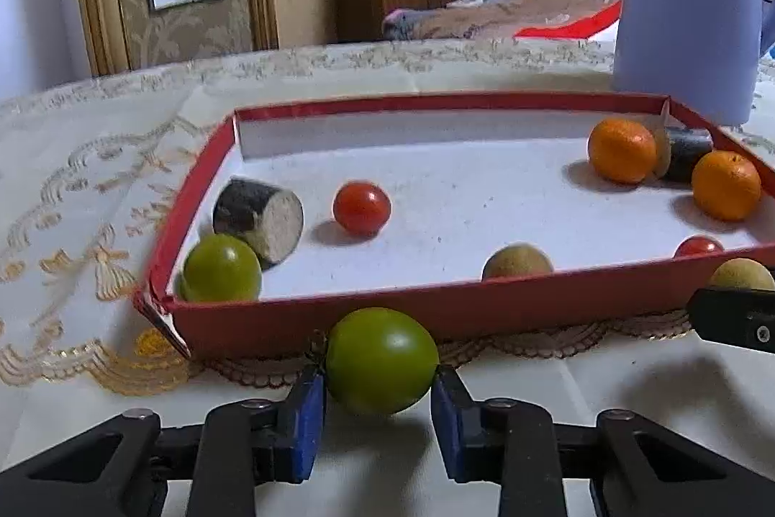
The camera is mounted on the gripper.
Prompt: The green fruit — how wide is it in reality (cm)? Reply in plain English.
Response: Something like 3.2 cm.

Prompt: Give the depth of the green fruit relative to the camera. Measure in cm. Reply in plain English.
Response: Close to 14.2 cm.

Prompt: From where this photo was taken, how far away is the red tray (cm)? Reply in plain English.
Response: The camera is 18.6 cm from the red tray.

Prompt: Tell me the distance from the camera to the tablecloth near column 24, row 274. Measure in cm. Reply in plain English.
Response: It's 24.5 cm away.

